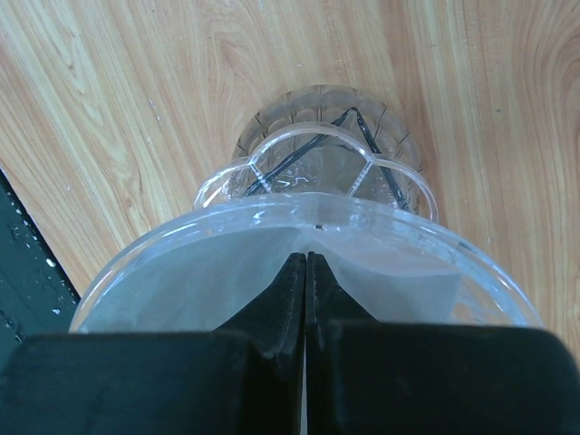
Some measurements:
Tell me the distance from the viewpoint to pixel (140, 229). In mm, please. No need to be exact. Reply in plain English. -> The camera sees pixel (140, 229) at a depth of 271 millimeters.
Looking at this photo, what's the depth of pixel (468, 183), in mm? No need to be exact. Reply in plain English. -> The depth of pixel (468, 183) is 234 millimeters.
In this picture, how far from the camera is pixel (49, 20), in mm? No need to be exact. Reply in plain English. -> The scene depth at pixel (49, 20) is 219 millimeters.
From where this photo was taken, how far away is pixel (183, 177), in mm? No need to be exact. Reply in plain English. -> The distance between the lens and pixel (183, 177) is 251 millimeters.
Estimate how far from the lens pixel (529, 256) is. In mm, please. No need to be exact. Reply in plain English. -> By my estimate, pixel (529, 256) is 251 millimeters from the camera.
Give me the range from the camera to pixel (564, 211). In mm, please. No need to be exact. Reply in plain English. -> The distance between the lens and pixel (564, 211) is 235 millimeters.
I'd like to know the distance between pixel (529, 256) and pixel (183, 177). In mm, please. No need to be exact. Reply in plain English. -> The direct distance between pixel (529, 256) and pixel (183, 177) works out to 233 millimeters.
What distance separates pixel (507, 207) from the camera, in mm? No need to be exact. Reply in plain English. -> The estimated depth of pixel (507, 207) from the camera is 238 millimeters.
